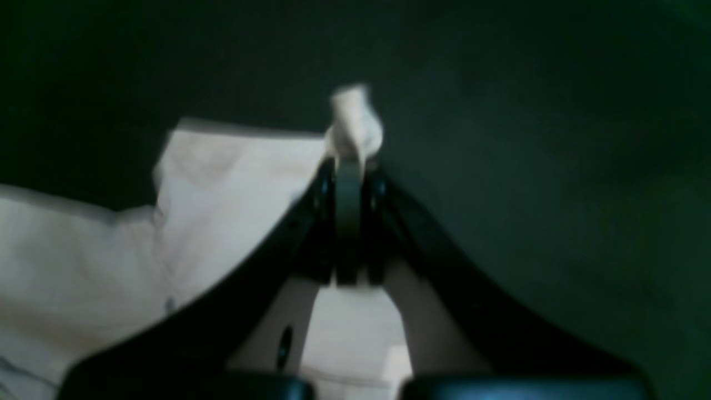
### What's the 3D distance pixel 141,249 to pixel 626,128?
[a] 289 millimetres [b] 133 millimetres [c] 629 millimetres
[a] 289 millimetres

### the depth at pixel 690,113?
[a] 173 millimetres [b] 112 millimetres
[a] 173 millimetres

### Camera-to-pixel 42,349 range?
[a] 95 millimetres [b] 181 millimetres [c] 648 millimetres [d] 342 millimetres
[b] 181 millimetres

